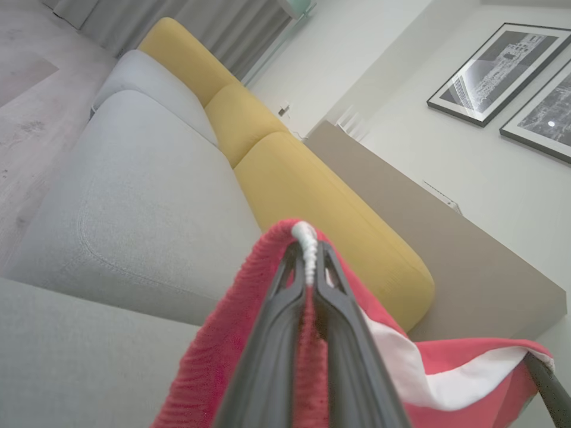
depth reading for the point at 242,251 ... 755 mm
estimated depth of the point at 209,170 ... 1059 mm
the point at 296,90 z-depth ... 2268 mm
farther from lens, the point at 121,329 or the point at 35,374 ... the point at 121,329
the point at 166,245 camera depth ... 558 mm
